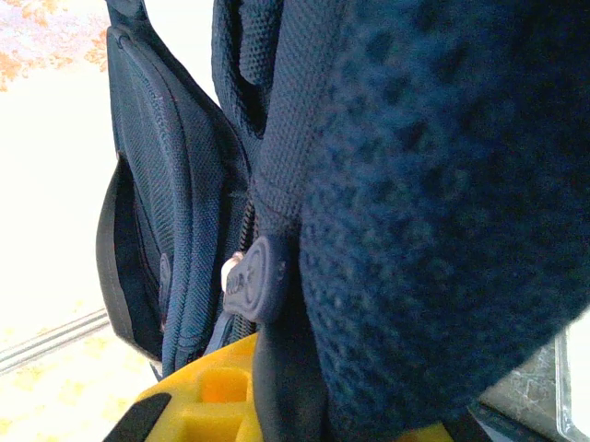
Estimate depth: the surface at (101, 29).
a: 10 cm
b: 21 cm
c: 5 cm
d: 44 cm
d

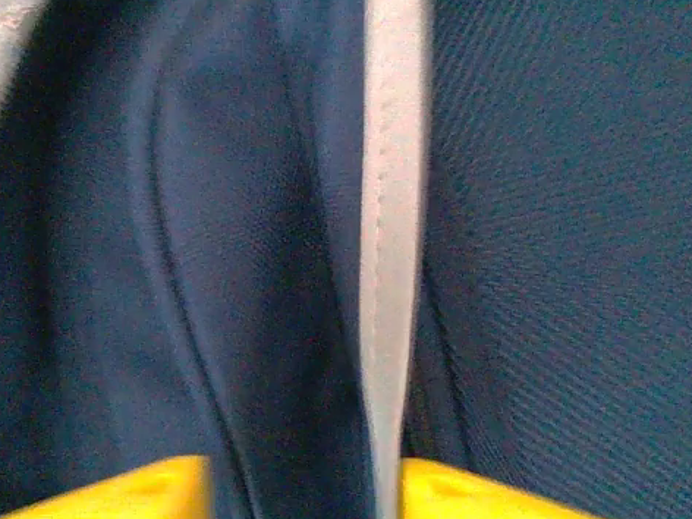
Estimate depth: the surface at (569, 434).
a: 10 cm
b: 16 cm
b

